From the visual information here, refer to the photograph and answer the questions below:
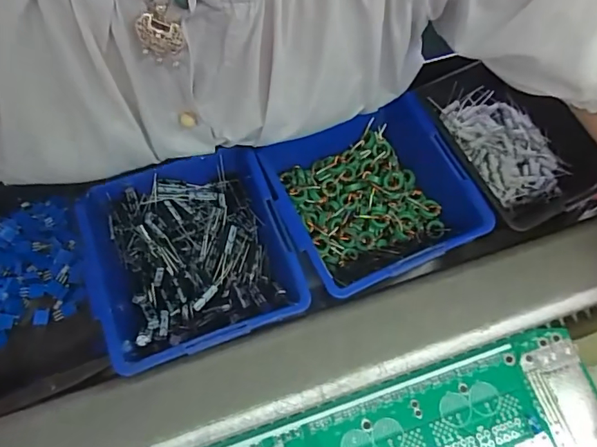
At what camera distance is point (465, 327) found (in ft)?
0.970

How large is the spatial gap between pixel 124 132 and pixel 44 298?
0.146m

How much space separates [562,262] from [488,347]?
0.074 meters

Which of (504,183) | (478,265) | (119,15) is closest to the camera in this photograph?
(119,15)

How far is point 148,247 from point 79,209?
0.165ft

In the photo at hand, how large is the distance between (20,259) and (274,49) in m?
0.227

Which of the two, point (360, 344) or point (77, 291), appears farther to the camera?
point (77, 291)

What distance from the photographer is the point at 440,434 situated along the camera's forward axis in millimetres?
282

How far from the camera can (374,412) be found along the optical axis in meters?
0.283

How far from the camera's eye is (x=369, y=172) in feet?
1.196

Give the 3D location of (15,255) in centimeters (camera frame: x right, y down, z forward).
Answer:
(-19.4, 2.2, 33.3)

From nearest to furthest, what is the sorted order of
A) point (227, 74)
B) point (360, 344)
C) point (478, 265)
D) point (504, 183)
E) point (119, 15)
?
point (119, 15) < point (227, 74) < point (360, 344) < point (478, 265) < point (504, 183)

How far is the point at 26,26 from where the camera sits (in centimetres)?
20.4

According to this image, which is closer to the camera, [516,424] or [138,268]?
[516,424]

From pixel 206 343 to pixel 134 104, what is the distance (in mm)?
136

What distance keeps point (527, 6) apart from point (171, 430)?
11.08 inches

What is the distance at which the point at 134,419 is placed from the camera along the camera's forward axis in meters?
0.266

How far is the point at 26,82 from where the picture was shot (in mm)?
222

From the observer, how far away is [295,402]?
0.276 metres

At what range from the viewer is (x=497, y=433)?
0.930 ft

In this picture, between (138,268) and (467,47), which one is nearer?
(467,47)

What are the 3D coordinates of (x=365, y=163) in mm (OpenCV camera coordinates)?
(51, -46, 374)

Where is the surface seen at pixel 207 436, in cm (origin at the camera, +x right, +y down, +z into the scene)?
(-5.0, 11.6, 26.8)
